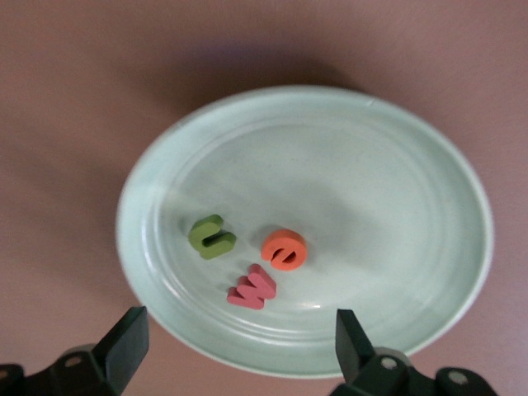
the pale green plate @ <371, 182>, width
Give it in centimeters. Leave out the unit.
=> 19.1
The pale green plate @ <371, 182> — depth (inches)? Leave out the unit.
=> 6.6
